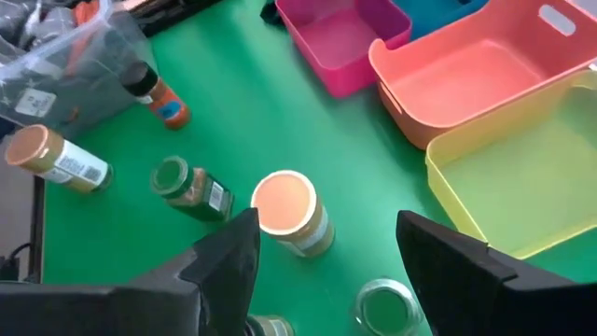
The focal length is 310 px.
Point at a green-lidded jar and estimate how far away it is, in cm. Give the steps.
Position in the image: (193, 192)
Endpoints: (182, 211), (203, 169)
Size in the image = √((203 − 182)² + (211 − 169)²) = 47 px
Actual size ≈ 5.0 cm
Distance = focal length × actual size ÷ size in the image = 310 × 5.0 ÷ 47 = 33.0 cm
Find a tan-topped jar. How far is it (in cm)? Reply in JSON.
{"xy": [40, 152], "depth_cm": 36.6}
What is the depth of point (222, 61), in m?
0.523
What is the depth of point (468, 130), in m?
0.301
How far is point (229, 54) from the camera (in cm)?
52.6
